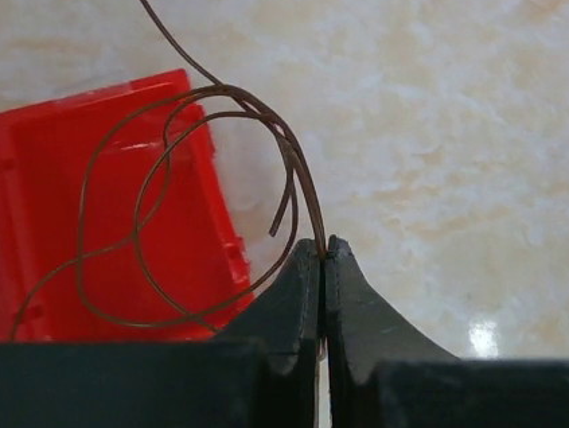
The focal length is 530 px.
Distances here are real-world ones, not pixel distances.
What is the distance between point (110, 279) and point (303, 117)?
185 millimetres

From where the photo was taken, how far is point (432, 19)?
42.9 centimetres

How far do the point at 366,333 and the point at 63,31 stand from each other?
0.42m

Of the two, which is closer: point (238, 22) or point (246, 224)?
point (246, 224)

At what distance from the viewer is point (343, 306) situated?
0.311ft

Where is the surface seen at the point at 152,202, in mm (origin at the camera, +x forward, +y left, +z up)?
(392, 96, 9)

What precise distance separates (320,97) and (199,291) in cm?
17.5

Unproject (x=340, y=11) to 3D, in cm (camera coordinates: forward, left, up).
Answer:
(43.0, -4.7, 17.0)

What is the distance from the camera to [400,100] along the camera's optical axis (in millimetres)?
414

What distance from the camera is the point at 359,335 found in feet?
0.27

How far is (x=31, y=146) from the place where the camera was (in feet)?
1.11

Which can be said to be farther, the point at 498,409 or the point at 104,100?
the point at 104,100

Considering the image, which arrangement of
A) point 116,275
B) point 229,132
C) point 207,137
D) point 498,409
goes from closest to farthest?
1. point 498,409
2. point 207,137
3. point 116,275
4. point 229,132

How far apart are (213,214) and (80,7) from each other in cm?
23.9

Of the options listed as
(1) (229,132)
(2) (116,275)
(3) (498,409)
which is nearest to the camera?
(3) (498,409)

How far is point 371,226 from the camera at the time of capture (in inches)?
15.46

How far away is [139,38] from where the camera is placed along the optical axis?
423 mm

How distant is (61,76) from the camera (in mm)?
416

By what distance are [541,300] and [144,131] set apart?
0.32 m

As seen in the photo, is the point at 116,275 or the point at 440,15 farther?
the point at 440,15

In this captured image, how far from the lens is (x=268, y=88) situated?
415mm

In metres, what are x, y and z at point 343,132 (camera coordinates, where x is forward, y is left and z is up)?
(0.408, -0.047, 0.064)

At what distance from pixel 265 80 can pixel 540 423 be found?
0.41 m
